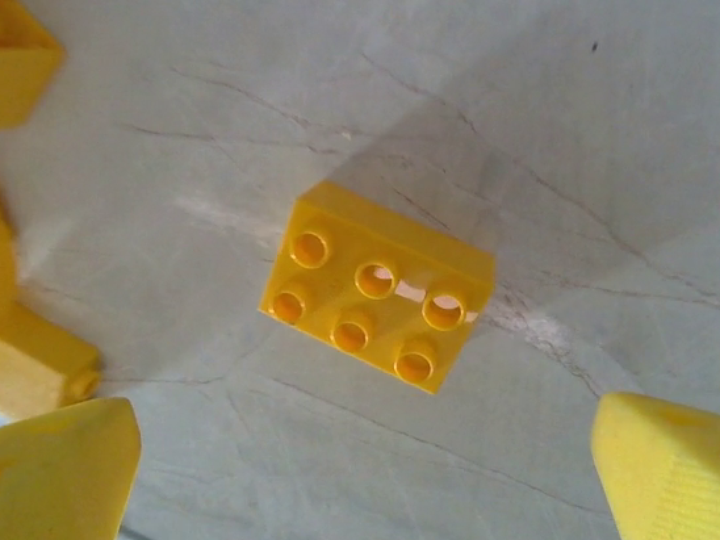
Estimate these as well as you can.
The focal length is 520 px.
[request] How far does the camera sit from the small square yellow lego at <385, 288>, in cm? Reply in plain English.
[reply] The small square yellow lego at <385, 288> is at a depth of 11.4 centimetres.
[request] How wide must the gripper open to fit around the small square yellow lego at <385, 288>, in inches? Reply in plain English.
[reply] Width-wise, the small square yellow lego at <385, 288> comes in at 1.8 inches.
